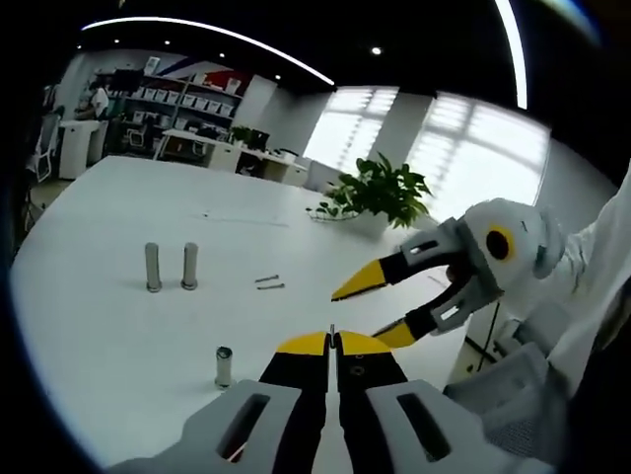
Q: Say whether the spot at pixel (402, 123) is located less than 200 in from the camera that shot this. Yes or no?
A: yes
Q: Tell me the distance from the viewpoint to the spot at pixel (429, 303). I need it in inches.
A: 6.0 in
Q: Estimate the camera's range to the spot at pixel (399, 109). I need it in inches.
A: 101.8 in
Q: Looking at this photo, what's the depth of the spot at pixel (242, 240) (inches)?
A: 16.9 in
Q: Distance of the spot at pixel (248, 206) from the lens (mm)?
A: 633 mm
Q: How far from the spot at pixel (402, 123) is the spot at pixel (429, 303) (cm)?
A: 311.9 cm
